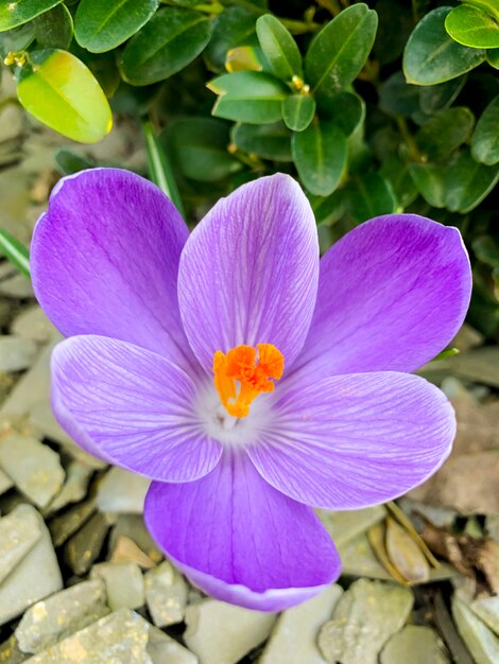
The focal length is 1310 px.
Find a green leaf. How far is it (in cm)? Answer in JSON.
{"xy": [160, 168], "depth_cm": 25.2}
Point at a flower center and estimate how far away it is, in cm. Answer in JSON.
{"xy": [245, 376], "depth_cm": 22.2}
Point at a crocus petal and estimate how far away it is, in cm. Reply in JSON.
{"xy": [356, 439], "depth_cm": 21.6}
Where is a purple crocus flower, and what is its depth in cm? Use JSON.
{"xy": [248, 366], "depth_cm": 22.3}
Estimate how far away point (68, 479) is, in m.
0.251
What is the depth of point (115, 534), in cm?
24.7
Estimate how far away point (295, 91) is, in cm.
23.5
